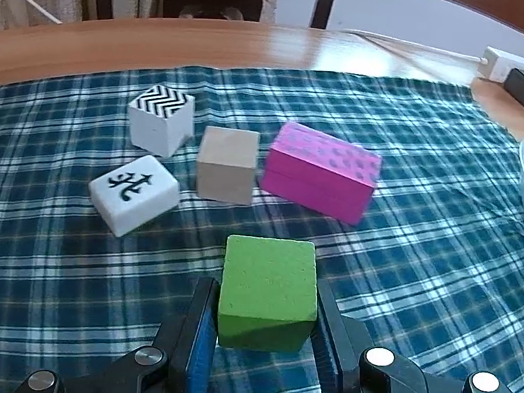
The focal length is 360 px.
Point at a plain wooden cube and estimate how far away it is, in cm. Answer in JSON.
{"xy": [226, 164], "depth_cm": 17.7}
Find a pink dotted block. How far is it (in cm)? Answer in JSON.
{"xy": [313, 169], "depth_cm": 18.5}
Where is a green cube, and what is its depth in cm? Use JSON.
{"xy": [268, 277], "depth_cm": 10.9}
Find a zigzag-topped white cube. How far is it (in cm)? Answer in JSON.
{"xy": [161, 113], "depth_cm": 19.7}
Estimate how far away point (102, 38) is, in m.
0.327
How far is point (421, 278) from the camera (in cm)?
18.1
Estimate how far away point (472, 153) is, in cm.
28.0
